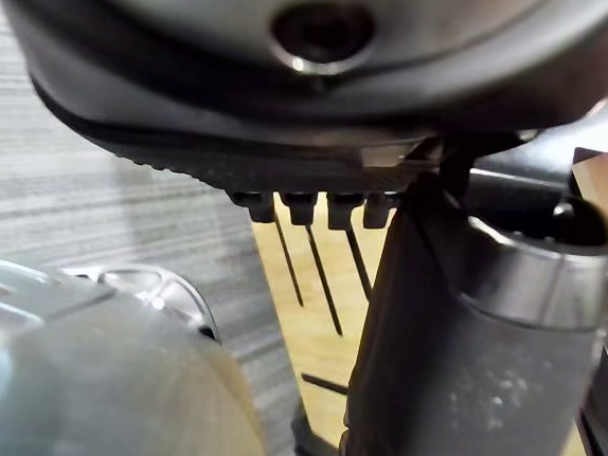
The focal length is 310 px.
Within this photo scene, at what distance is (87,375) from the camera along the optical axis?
160 millimetres

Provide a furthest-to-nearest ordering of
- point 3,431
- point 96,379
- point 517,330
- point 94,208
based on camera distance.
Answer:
point 94,208
point 96,379
point 3,431
point 517,330

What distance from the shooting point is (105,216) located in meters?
0.614

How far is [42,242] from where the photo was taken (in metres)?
0.567

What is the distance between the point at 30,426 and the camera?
4.73 inches

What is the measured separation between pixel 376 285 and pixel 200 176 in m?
0.050

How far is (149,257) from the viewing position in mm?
630

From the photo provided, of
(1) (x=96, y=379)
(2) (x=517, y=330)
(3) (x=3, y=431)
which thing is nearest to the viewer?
(2) (x=517, y=330)

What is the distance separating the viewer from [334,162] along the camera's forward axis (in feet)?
0.212

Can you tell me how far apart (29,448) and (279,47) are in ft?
0.512

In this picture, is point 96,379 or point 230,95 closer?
point 230,95

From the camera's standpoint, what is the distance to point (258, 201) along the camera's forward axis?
0.366 feet

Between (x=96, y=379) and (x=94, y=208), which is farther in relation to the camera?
(x=94, y=208)

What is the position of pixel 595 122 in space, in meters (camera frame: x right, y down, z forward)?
(0.052, -0.019, 0.054)

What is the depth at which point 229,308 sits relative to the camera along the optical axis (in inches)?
26.53

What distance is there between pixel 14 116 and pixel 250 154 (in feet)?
2.424

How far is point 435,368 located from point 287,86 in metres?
0.052

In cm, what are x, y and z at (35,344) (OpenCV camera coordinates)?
(-14.7, 6.4, 17.7)

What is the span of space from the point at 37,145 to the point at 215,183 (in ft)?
2.254

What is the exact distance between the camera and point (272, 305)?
2.343 feet

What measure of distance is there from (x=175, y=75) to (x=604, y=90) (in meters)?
0.065

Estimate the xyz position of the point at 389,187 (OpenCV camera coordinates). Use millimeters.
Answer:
(22, -10, 81)
